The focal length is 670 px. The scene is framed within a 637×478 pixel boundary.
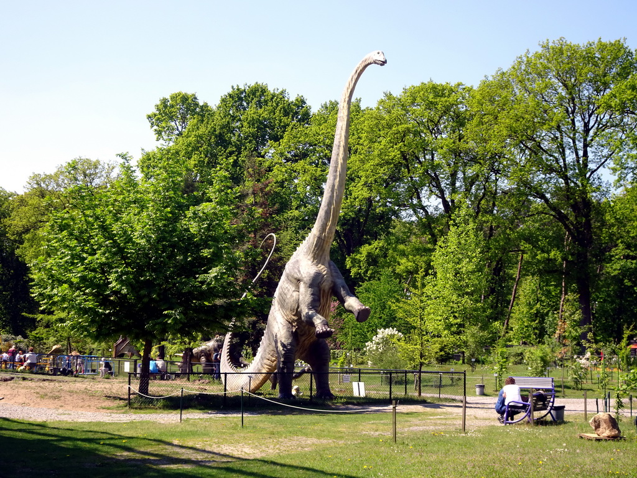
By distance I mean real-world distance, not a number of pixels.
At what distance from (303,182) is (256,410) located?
92.2 ft

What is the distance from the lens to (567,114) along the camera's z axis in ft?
119

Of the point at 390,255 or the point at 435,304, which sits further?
the point at 390,255

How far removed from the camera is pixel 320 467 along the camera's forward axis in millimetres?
10102

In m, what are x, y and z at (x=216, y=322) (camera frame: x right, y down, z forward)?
(-3.01, 2.46, 19.66)

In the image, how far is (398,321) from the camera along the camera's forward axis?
121ft

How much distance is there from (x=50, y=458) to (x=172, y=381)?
15.9m

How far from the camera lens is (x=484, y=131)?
3709 centimetres

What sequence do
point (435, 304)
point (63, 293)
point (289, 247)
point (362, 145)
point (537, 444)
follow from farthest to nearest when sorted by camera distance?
point (362, 145) → point (289, 247) → point (435, 304) → point (63, 293) → point (537, 444)

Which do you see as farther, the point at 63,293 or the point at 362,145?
the point at 362,145

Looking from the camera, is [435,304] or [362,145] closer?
[435,304]

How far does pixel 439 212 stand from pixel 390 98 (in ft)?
25.8

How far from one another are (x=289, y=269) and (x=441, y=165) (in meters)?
21.0

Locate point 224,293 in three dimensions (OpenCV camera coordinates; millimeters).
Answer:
(-2722, 1572, 19312)

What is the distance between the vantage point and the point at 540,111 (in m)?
35.6

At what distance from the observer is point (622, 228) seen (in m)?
35.2

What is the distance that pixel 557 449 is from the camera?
11.6 m

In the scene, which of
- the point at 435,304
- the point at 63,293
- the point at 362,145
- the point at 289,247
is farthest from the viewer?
the point at 362,145

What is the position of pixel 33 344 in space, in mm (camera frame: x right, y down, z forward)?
(-16292, 6036, 38281)

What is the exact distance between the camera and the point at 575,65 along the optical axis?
3528 centimetres

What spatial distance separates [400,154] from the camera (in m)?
40.2

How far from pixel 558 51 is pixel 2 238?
39.6 meters

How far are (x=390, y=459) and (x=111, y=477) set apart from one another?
4333mm
